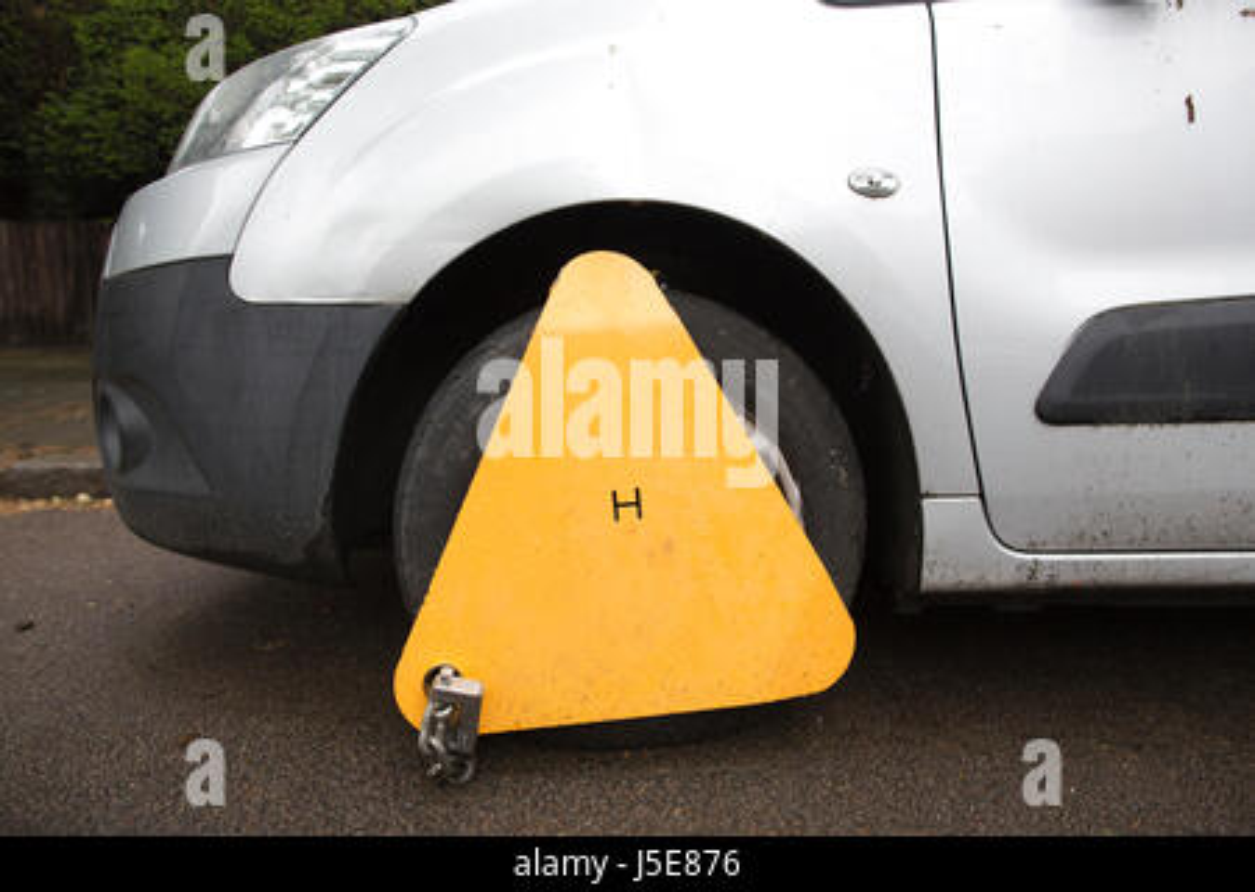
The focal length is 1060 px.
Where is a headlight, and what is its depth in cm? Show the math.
Position in the image: (283, 93)
Endpoints: (171, 163), (411, 20)
Apparent size = √((411 − 171)² + (163 − 20)²) = 279 px
Actual size ≈ 40.6 cm
Depth = focal length × actual size ÷ apparent size = 1060 × 40.6 ÷ 279 = 154.3 cm
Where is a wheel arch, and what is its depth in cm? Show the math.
Position in the image: (676, 263)
Endpoints: (380, 341), (888, 369)
Apparent size = √((888 − 380)² + (369 − 341)²) = 509 px
Actual size ≈ 75.0 cm
Depth = focal length × actual size ÷ apparent size = 1060 × 75.0 ÷ 509 = 156.2 cm
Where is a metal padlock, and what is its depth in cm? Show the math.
Position in the image: (450, 726)
Endpoints: (450, 779), (453, 667)
Apparent size = √((453 − 450)² + (779 − 667)²) = 112 px
Actual size ≈ 14.6 cm
Depth = focal length × actual size ÷ apparent size = 1060 × 14.6 ÷ 112 = 138.2 cm
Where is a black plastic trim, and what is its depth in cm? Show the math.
Position in the image: (227, 413)
Endpoints: (168, 266), (288, 572)
Apparent size = √((288 − 168)² + (572 − 266)²) = 329 px
Actual size ≈ 45.8 cm
Depth = focal length × actual size ÷ apparent size = 1060 × 45.8 ÷ 329 = 147.6 cm
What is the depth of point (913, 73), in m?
1.41
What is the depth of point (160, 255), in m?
1.52
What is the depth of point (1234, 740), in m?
1.53
